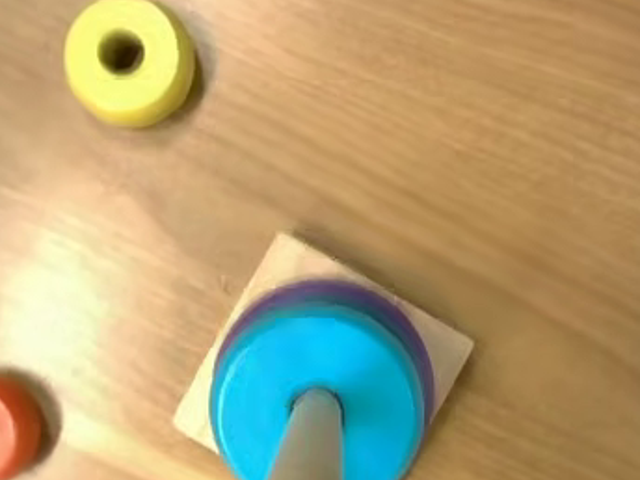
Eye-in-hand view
1. What is the distance between the camera and pixel (12,399)? Measure in cm. Digits only.
27.1
2. is pixel (222,183) closer than 70 cm to the camera
yes
3. Please report the distance between the lens and pixel (118,330). Measure in cm. Digits only.
28.7
4. I want to know how far pixel (103,188) is from the camera. Measure in cm. Digits only.
29.0
5. i need the depth for pixel (252,274)
Measure in cm. Digits only.
28.7
6. From where this photo was taken, how far away is pixel (335,136)? Measure in cm. Digits only.
28.9
7. Taking depth into account, what's the distance between pixel (252,274) and pixel (222,183)? Measure in cm. Digits only.
3.8
8. how far apart pixel (335,136) and pixel (320,127)
Measure in cm. Digits only.
0.7
